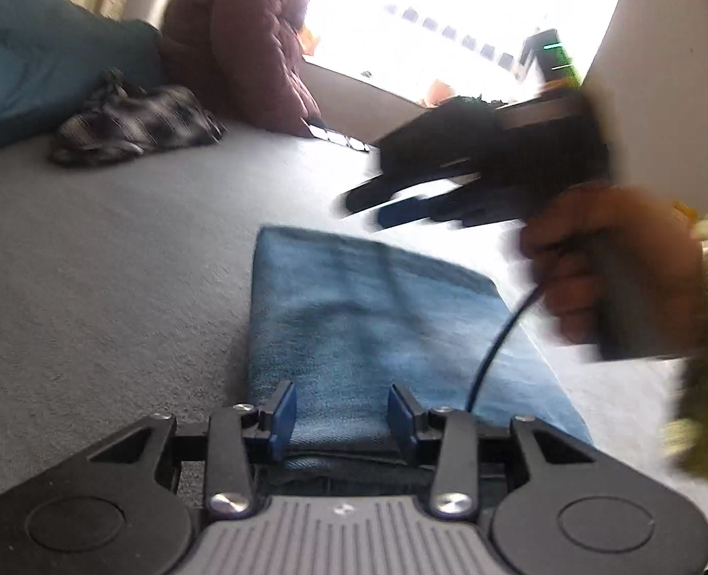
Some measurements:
Depth of the spot at [519, 392] from the viewer? Give it in meters. Approx. 0.197 metres
Would you say the spot at [247, 294] lies more than 0.4 metres from where the camera is? Reply YES or NO. NO
So how far away from us is the spot at [348, 413] in this picture? Give it in meters. Approx. 0.146 metres
How far is the spot at [266, 322] from where the picture was taken? Give it in meters. Approx. 0.185 metres
I need the actual distance from the spot at [276, 303] to the spot at [266, 322], not the on-screen one. Give it in meters. Approx. 0.015 metres
